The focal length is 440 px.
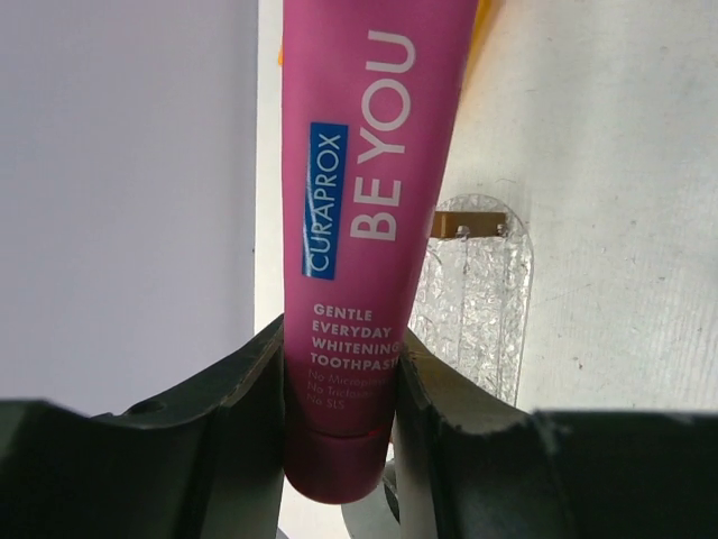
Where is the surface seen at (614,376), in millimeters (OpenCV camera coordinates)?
(180, 71, 305)

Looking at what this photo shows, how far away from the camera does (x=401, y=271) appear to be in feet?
0.31

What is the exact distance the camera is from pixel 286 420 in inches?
4.49

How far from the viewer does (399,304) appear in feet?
0.32

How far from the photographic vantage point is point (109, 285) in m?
0.59

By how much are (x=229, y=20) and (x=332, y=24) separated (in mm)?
663

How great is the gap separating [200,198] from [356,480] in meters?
0.60

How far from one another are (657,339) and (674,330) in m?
0.01

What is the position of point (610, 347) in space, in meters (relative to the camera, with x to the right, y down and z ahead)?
(0.177, 0.051, 0.305)

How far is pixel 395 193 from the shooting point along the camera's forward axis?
0.287ft

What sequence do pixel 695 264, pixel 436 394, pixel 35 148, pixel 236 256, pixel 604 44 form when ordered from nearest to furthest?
pixel 436 394 < pixel 695 264 < pixel 604 44 < pixel 35 148 < pixel 236 256

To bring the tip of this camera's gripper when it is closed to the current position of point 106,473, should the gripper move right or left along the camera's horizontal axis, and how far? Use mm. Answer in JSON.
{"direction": "left", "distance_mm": 20}

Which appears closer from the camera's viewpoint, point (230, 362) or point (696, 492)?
point (696, 492)

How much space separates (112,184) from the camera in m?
0.57

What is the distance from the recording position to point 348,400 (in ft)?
0.34

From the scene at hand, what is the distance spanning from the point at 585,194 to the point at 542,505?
0.32m

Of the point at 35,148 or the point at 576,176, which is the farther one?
the point at 35,148

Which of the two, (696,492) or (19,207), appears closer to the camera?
(696,492)

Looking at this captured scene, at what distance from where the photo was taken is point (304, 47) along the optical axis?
80 mm

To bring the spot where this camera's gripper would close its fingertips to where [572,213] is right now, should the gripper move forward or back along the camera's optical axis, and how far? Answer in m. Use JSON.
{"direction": "forward", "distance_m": 0.167}

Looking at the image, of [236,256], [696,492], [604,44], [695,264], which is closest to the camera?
[696,492]

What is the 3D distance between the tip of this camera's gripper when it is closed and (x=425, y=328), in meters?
0.29

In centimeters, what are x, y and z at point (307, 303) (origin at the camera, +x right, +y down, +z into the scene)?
(-1.0, 0.6, 9.5)

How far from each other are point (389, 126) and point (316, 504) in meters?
0.63

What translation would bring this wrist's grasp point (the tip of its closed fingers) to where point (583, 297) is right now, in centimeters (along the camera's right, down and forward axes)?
(16.9, -0.1, 16.6)

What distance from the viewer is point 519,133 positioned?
0.34 m

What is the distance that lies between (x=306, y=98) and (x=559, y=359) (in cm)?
31.5
